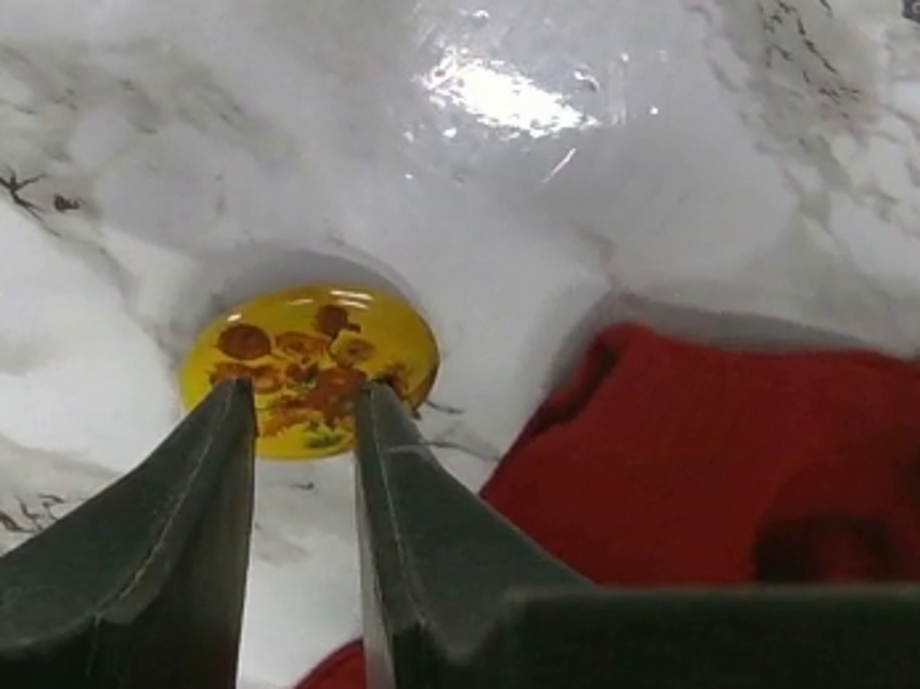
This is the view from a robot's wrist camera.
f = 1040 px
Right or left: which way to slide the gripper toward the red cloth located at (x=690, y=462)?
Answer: That's right.
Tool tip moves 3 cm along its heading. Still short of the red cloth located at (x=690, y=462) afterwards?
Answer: no
